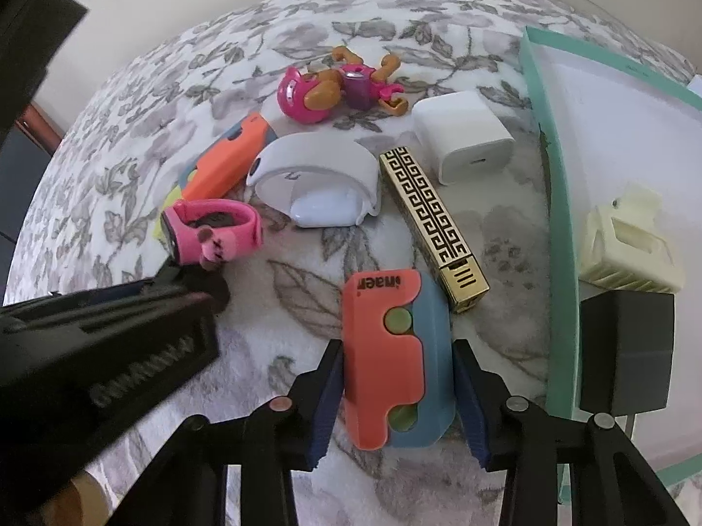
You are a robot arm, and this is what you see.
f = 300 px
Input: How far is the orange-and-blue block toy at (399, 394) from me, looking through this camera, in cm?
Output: roughly 10.2 cm
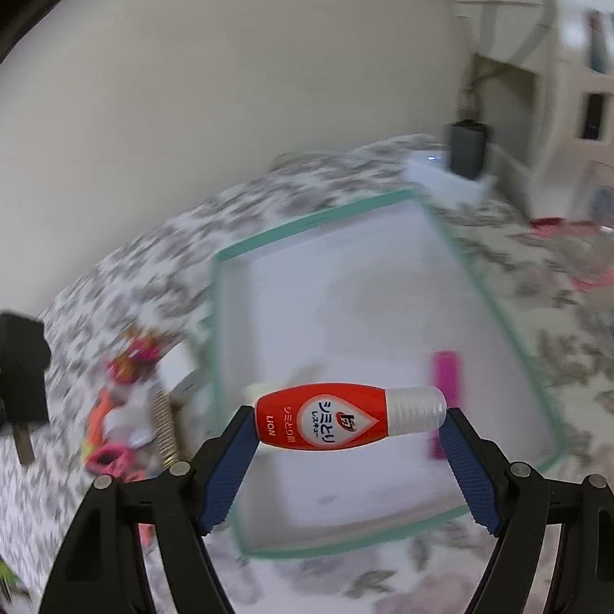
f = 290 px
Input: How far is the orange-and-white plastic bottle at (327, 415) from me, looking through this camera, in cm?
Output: roughly 10.6 cm
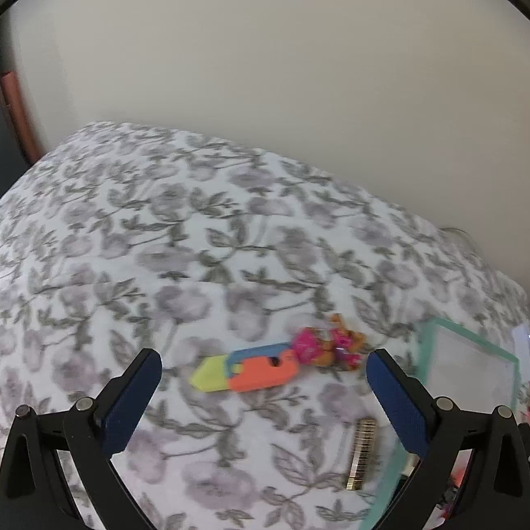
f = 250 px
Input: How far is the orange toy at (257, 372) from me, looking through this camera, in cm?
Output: roughly 23.1 cm
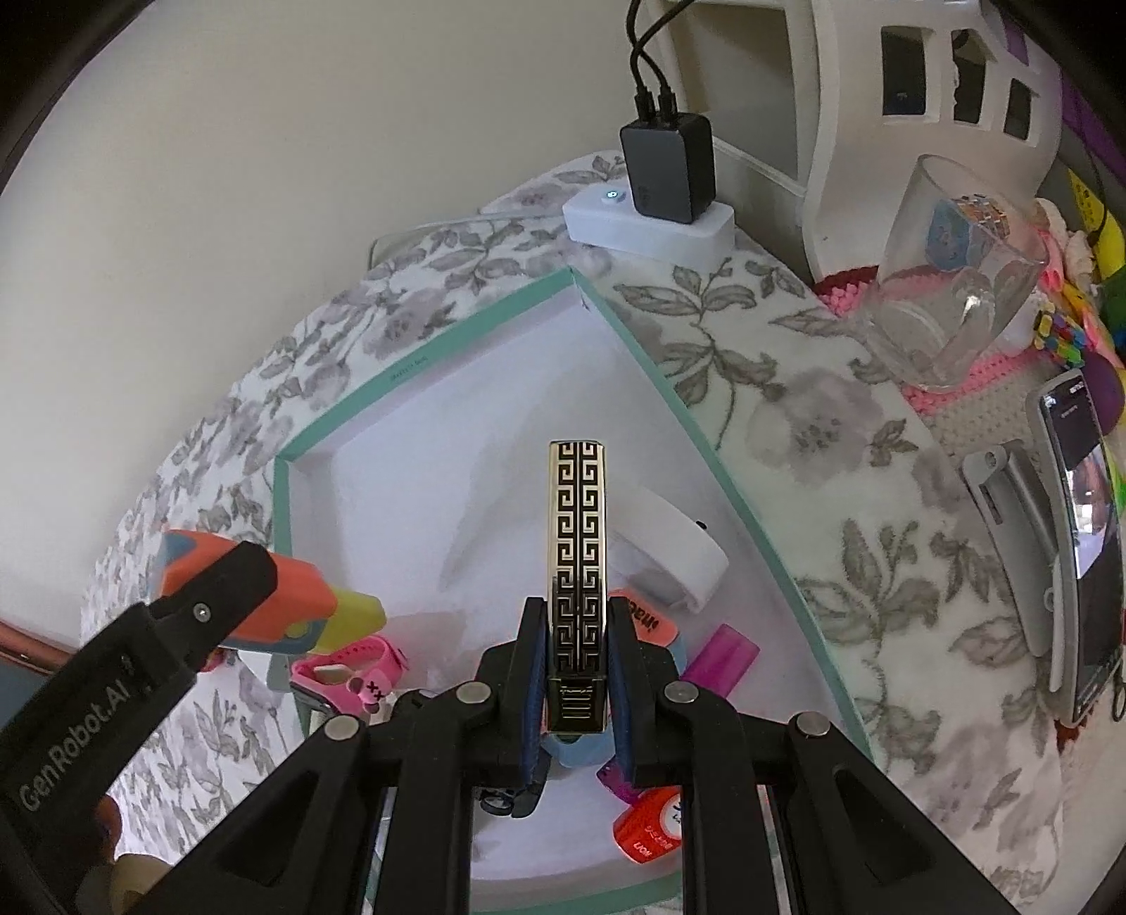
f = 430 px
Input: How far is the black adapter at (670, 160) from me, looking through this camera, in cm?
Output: roughly 18.1 cm
